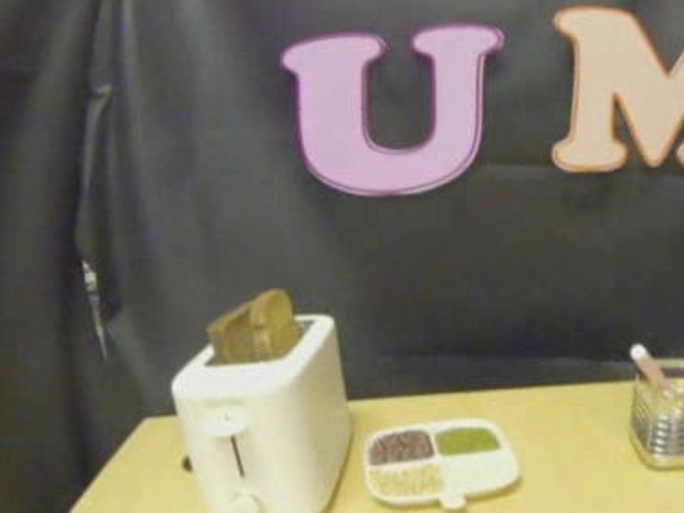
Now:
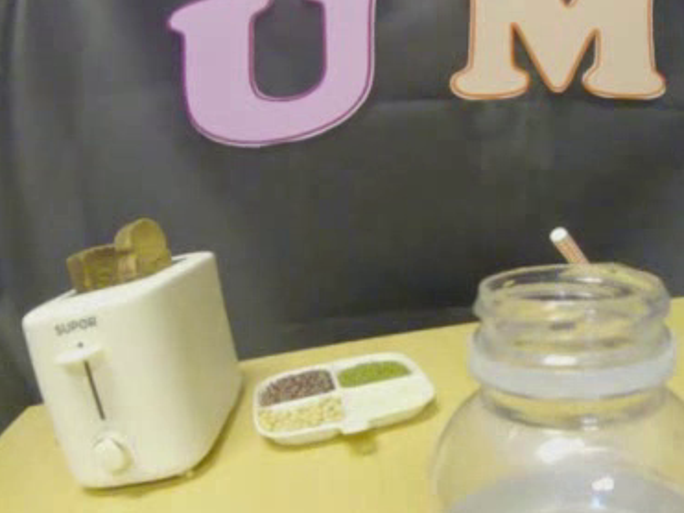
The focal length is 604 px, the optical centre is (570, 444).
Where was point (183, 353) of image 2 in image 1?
[308, 419]
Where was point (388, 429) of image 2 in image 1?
[479, 500]
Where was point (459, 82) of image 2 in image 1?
[561, 152]
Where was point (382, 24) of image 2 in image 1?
[490, 85]
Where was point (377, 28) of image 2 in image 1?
[484, 89]
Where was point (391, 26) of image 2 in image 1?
[498, 87]
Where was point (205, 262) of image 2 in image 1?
[327, 331]
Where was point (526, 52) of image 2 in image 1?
[625, 124]
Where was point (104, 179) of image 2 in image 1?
[222, 215]
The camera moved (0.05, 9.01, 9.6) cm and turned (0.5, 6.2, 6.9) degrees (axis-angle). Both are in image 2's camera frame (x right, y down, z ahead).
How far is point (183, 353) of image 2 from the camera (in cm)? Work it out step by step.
Same point in image 1: (308, 419)
Lens distortion: too large to triangulate
Depth: about 36.0 cm
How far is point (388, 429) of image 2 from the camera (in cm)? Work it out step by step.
Same point in image 1: (479, 500)
Lens distortion: too large to triangulate
Depth: about 44.8 cm
